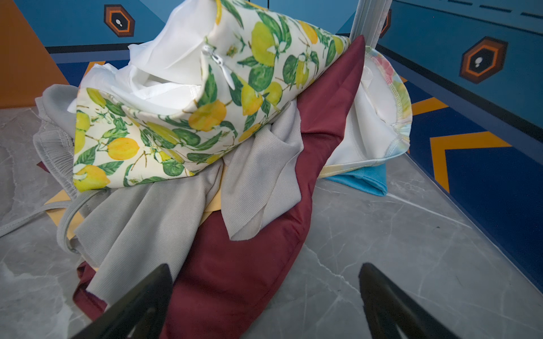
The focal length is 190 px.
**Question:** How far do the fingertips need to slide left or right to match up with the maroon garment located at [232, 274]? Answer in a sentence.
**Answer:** The lateral move that lines the hand up with the maroon garment located at [232, 274] is 2.5 centimeters to the left.

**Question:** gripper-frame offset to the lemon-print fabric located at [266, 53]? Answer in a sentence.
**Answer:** The gripper should go 0.3 centimeters to the right, 9.2 centimeters up and 8.6 centimeters forward.

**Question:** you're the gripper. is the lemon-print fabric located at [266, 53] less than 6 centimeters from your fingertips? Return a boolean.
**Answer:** false

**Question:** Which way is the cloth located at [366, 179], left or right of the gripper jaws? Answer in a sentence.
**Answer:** To reach the cloth located at [366, 179], the hand has to go right.

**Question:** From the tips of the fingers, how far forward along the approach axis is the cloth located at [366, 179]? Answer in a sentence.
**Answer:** In the gripper's forward direction, the gap from the tips to the cloth located at [366, 179] measures 12.3 centimeters.

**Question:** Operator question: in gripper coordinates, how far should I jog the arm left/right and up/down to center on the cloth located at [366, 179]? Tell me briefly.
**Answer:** Go 11.8 centimeters to the right and 2.5 centimeters down.

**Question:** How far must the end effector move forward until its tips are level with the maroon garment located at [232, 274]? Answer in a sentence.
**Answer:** The maroon garment located at [232, 274] lies ahead of the gripper tips, along the gripper axis, by 3.8 centimeters.

